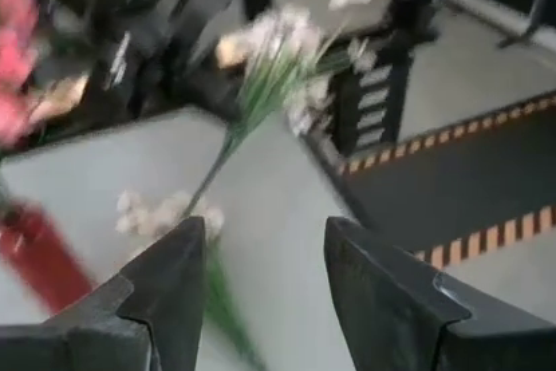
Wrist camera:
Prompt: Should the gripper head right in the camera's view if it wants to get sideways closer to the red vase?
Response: No.

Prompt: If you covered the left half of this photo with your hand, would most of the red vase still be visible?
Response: No.

